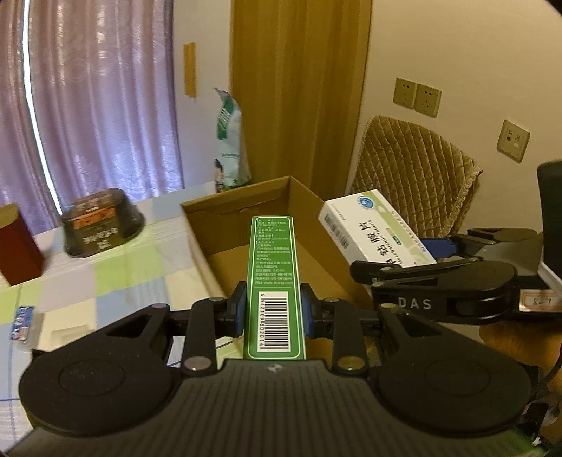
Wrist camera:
Operator: the depth at the quilted chair at pixel [418, 182]?
Robot: approximately 68.7 cm
Operator: the depth at the dark bowl-shaped package at pixel [102, 221]?
Robot: approximately 45.1 cm
Operator: need distance the green medicine box at pixel [272, 261] to the dark bowl-shaped package at pixel [102, 221]
Robot: approximately 46.0 cm
Operator: How distant is the open cardboard box at pixel [224, 229] from the checked tablecloth at pixel [116, 274]?
Robot: approximately 23.2 cm
Operator: Between the white tablet box at pixel [372, 229] and the quilted chair at pixel [418, 182], how far is it?
Robot: approximately 58.9 cm
Operator: What's the 3D distance the spot at [299, 128] to the spot at [376, 425]?
Robot: approximately 81.6 cm
Operator: Along the viewing direction, how far away is the checked tablecloth at pixel [116, 274]?
Robot: approximately 42.8 cm
